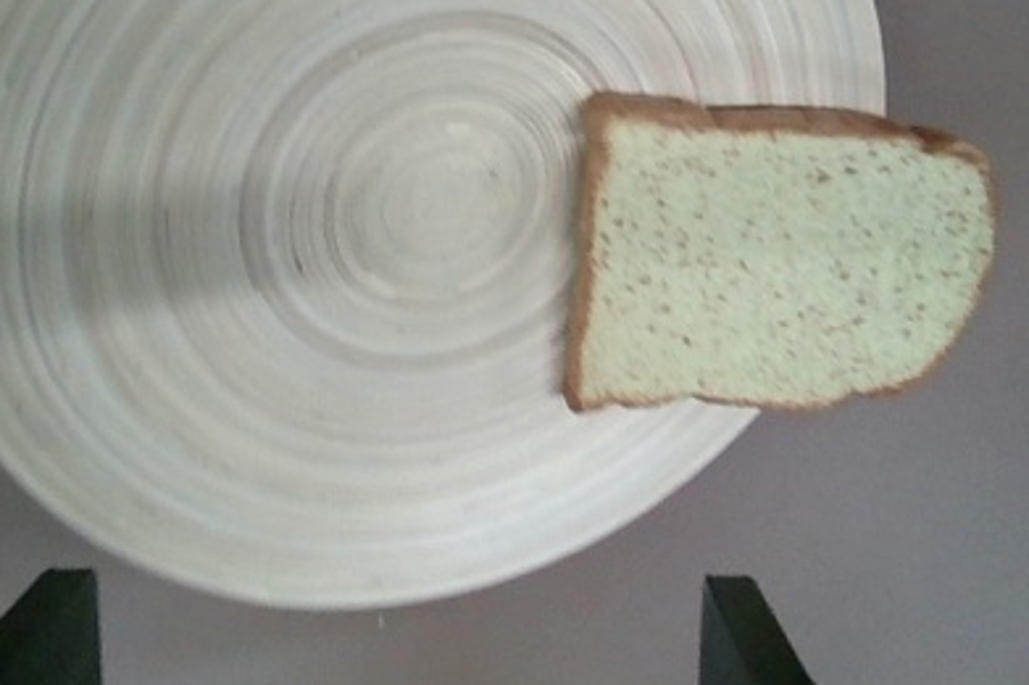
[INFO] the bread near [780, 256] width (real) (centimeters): 14.0
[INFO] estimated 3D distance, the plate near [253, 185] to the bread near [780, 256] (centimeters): 17.4
